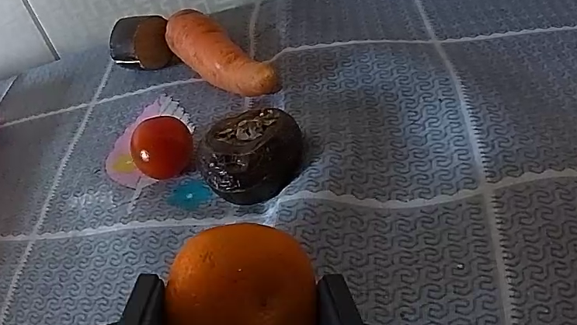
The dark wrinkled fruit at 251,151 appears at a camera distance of 18.1 cm.
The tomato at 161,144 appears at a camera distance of 20.7 cm.
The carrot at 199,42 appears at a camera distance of 25.4 cm.
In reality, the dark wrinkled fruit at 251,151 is 4.2 cm wide.
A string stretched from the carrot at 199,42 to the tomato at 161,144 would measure 7.4 cm.
